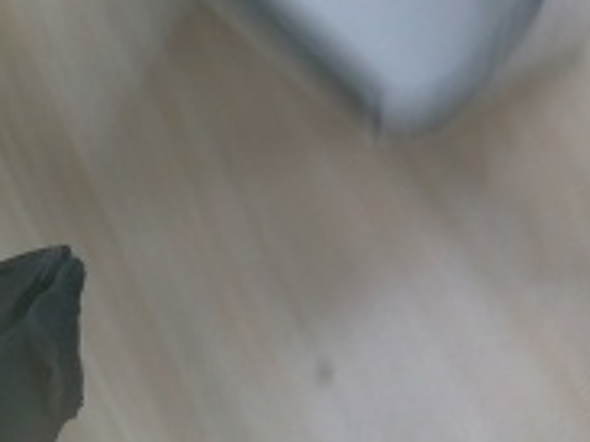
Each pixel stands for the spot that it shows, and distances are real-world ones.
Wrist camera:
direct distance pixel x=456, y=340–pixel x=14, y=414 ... 18.8 centimeters
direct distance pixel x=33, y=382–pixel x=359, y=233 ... 18.1 centimeters
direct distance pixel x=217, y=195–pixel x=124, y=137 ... 4.1 centimeters
